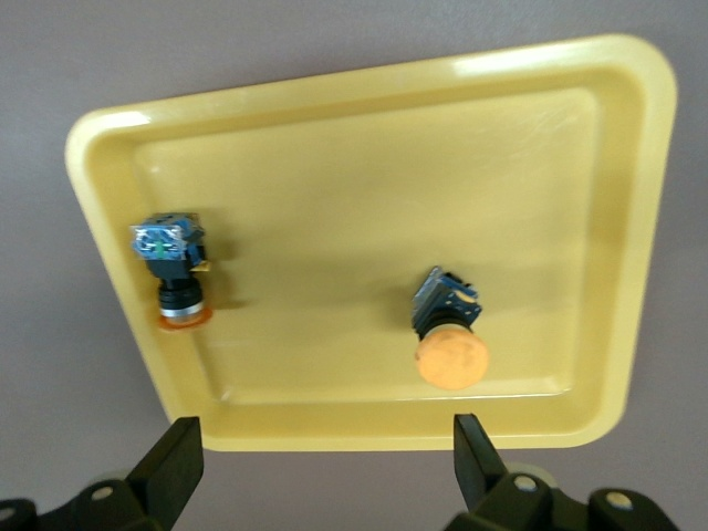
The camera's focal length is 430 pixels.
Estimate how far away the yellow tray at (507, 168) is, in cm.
26.6
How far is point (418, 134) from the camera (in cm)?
25.1
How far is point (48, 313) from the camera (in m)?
0.341
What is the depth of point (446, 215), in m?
0.270
